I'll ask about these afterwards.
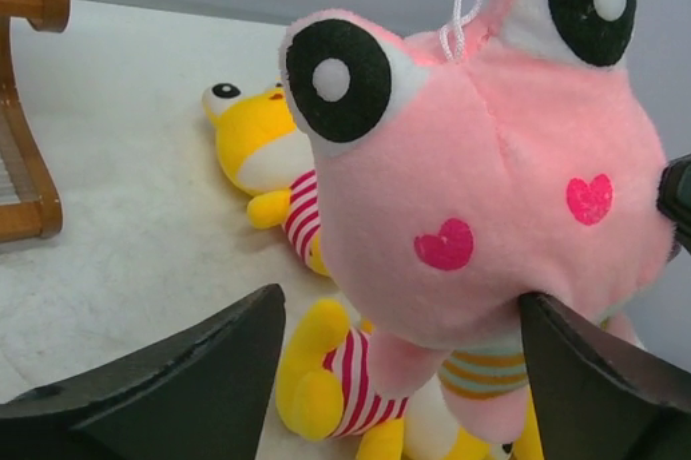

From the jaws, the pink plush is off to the right as seen in the photo.
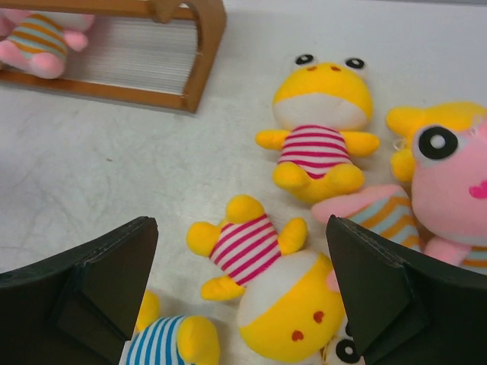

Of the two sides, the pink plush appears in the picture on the right.
